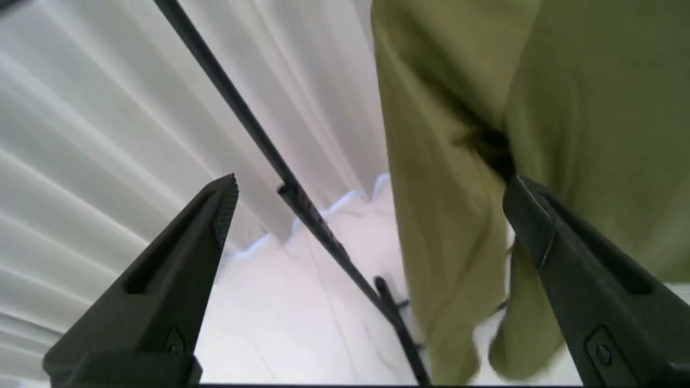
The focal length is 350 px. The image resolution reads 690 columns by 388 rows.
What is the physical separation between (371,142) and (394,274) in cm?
51.0

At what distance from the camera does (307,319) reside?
4.022 feet

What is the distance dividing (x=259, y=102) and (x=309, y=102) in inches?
6.49

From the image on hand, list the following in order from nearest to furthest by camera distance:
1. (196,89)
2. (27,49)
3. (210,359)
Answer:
(27,49)
(196,89)
(210,359)

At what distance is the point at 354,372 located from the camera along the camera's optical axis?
1.07 meters

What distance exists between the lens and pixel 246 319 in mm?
1310

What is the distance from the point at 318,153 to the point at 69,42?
781 mm

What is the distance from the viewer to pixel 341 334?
3.783ft

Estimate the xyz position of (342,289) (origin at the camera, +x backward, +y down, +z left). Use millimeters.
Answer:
(-1253, 334, 1)

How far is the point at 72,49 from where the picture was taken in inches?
32.95

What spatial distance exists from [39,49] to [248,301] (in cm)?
99.6

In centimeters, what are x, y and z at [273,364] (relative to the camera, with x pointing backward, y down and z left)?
(-116.9, 56.7, 23.3)

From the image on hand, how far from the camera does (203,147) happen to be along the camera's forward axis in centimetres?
110.6

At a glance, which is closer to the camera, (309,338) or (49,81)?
(49,81)

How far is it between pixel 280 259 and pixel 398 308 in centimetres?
53.2

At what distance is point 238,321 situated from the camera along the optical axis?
1.31 metres

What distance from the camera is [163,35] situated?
922 mm

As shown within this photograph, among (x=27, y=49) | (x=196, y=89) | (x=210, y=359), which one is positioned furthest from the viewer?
(x=210, y=359)

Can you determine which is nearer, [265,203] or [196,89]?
[196,89]

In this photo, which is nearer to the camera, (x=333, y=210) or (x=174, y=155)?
(x=174, y=155)

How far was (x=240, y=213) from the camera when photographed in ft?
4.41

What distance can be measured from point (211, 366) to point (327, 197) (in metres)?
0.76

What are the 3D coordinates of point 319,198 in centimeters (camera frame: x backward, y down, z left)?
(-143.5, 1.0, 9.4)
